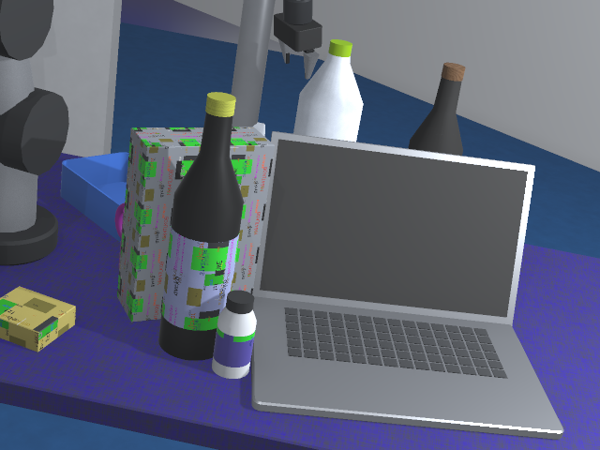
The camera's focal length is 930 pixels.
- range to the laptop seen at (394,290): 3.9 feet
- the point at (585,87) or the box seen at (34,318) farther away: the point at (585,87)
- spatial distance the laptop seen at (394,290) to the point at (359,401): 0.8 feet
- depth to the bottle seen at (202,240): 3.2 feet
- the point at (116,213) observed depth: 4.1 feet
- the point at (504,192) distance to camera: 4.0 feet
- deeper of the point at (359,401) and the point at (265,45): the point at (265,45)
